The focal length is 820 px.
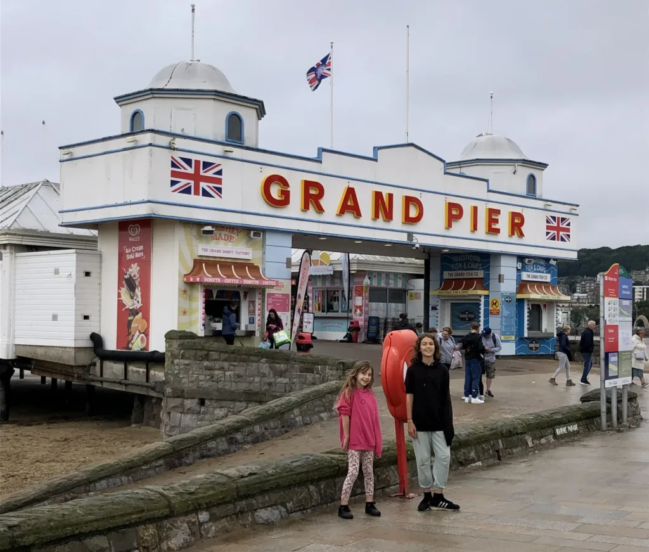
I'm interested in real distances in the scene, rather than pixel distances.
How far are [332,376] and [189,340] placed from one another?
3.67 meters

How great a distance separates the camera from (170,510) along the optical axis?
650cm

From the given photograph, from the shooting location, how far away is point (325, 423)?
53.3ft

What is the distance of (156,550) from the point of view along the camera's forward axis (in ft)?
20.7

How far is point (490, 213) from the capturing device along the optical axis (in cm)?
2923

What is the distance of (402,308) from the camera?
39.1 m

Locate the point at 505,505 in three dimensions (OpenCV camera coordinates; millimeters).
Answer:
(1798, 2280, 8172)

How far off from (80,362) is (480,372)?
1068 centimetres

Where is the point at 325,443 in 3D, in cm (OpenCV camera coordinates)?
(2, 294, 1443)

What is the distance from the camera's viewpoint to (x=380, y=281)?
124ft

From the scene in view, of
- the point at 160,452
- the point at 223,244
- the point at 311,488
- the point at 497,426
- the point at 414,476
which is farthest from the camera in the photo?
the point at 223,244

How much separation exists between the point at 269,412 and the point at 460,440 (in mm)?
5859

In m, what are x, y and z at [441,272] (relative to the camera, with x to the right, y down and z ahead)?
(4.46, -0.14, 31.34)

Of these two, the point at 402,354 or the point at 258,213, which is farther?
the point at 258,213

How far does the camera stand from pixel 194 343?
63.6 feet

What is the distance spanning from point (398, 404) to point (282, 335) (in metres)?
12.8

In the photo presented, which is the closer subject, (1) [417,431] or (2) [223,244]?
(1) [417,431]

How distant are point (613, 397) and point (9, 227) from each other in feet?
55.6

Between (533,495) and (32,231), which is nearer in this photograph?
(533,495)

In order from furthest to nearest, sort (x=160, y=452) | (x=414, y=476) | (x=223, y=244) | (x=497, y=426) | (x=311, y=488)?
(x=223, y=244) → (x=160, y=452) → (x=497, y=426) → (x=414, y=476) → (x=311, y=488)

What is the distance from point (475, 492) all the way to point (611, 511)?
5.14 feet

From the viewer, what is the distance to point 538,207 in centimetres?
3117

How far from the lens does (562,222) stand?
32312mm
